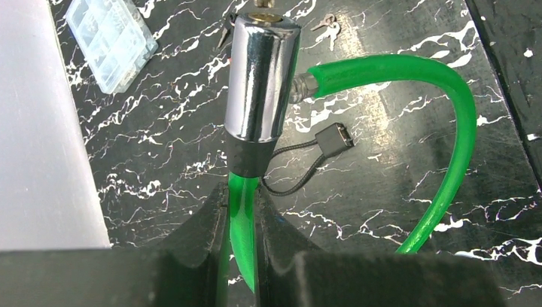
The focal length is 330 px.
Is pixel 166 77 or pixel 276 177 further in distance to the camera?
pixel 166 77

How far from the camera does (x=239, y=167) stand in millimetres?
124

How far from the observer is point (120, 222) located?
63.9 cm

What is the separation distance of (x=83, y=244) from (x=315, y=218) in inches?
19.88

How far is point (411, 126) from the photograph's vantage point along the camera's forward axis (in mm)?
369

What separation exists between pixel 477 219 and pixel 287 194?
0.709 ft

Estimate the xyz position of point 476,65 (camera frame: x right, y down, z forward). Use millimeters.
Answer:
(203, -88, 336)

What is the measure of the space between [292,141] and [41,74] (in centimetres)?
60.0

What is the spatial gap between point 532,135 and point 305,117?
230mm

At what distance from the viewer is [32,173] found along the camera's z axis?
0.599 meters

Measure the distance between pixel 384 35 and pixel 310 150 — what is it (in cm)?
16.0

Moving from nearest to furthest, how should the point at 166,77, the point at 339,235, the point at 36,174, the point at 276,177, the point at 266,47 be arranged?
1. the point at 266,47
2. the point at 339,235
3. the point at 276,177
4. the point at 166,77
5. the point at 36,174

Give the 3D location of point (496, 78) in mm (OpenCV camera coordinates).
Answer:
(219, -73, 331)

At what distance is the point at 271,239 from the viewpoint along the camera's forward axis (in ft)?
0.272

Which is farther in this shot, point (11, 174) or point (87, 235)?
point (87, 235)

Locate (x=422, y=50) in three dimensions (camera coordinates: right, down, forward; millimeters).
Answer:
(161, -110, 358)

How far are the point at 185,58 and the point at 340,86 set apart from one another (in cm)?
43.7

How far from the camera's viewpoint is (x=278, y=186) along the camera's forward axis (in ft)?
1.495

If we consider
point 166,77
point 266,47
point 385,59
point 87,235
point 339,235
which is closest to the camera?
point 266,47

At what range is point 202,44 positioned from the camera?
49.8cm

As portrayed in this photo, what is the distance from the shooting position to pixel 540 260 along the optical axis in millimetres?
326

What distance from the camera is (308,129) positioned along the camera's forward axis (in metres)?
0.428

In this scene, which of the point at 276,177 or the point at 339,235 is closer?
the point at 339,235
